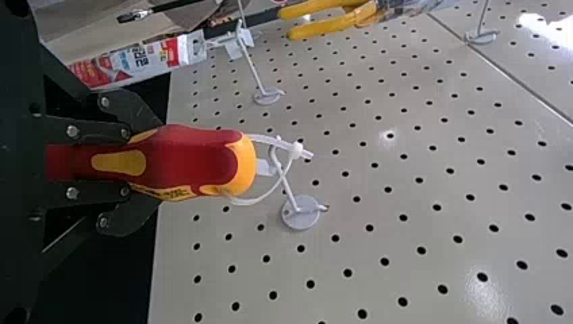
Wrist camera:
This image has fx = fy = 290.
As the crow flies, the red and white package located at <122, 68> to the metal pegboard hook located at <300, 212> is 0.232 m.
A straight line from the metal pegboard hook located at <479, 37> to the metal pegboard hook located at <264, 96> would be 0.296 m long.
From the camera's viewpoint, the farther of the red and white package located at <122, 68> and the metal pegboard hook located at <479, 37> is the metal pegboard hook.
